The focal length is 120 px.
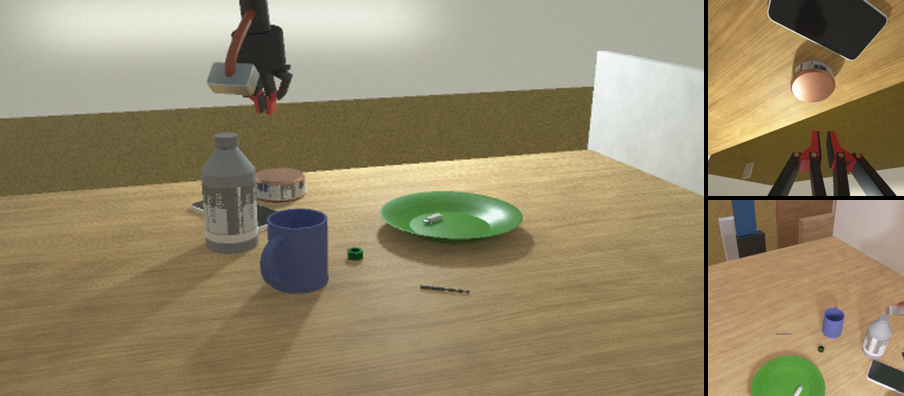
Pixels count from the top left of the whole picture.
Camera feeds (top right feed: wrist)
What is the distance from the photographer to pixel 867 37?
193mm

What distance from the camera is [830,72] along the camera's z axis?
0.218m

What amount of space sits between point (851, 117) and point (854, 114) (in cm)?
5.8

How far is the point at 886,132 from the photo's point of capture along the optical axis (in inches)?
72.13

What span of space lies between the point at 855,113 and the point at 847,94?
1282 mm

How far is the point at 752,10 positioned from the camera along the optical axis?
0.172 metres

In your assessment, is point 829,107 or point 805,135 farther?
point 805,135

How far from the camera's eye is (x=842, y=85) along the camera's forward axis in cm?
27.5

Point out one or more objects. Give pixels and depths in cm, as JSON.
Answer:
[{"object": "can", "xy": [812, 81], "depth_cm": 22.0}, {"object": "phone", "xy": [831, 23], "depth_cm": 17.7}]

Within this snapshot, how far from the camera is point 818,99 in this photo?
25.5 cm

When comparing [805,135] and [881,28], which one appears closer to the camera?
[881,28]

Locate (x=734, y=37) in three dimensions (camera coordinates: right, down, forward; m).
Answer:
(-0.113, -0.095, 0.199)

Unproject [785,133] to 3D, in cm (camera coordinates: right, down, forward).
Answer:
(-29.5, 52.4, 182.5)

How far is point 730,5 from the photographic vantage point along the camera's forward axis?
168 mm

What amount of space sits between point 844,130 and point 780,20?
5.897ft

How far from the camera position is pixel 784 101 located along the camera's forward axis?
1.021 feet

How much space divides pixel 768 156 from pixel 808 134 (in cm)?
124.7
